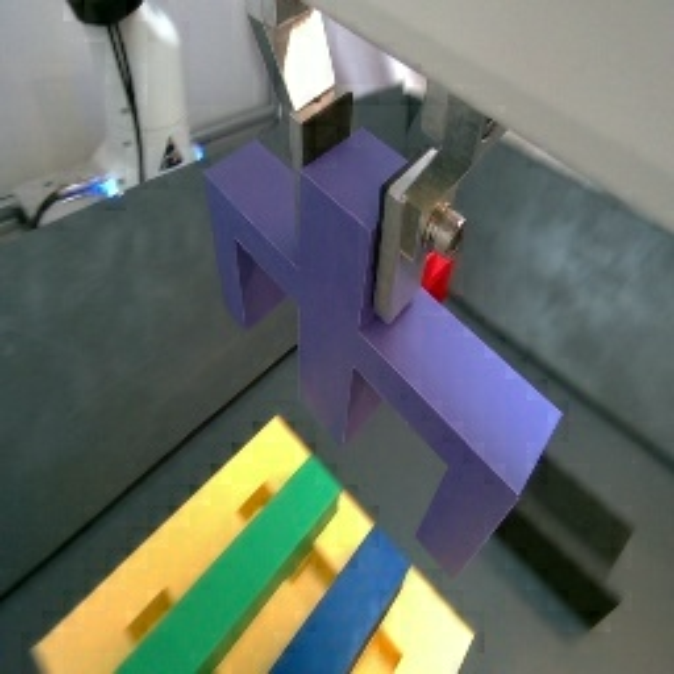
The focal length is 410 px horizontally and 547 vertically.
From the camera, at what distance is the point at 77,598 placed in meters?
0.357

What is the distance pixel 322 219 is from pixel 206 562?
278 millimetres

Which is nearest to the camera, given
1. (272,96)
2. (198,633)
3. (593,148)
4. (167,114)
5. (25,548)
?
(593,148)

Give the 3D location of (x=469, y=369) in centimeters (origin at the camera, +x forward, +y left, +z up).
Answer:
(13.9, -4.8, -0.8)

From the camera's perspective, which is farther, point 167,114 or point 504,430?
point 167,114

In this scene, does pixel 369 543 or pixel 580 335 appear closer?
pixel 369 543

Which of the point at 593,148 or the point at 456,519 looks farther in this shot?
the point at 456,519

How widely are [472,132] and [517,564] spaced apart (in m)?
0.415

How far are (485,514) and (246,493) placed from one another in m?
0.275

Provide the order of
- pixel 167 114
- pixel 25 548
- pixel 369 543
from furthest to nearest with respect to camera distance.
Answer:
pixel 167 114 → pixel 25 548 → pixel 369 543

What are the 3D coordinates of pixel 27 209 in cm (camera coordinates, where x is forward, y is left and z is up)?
(65.3, 48.2, 15.7)

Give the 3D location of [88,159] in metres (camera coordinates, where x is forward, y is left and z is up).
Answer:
(0.870, 0.513, 0.289)

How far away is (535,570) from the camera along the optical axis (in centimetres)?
41.1

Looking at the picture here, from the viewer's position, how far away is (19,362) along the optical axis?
14.26 inches

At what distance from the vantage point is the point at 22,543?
356 mm

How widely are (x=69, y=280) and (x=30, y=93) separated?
559 millimetres

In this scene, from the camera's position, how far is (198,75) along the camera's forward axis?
0.920 meters

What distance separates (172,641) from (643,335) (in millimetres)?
602

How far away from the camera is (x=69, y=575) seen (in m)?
0.366

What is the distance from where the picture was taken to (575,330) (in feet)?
1.873

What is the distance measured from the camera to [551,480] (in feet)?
1.471

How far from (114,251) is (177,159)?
0.222m

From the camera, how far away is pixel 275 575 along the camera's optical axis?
0.312 meters
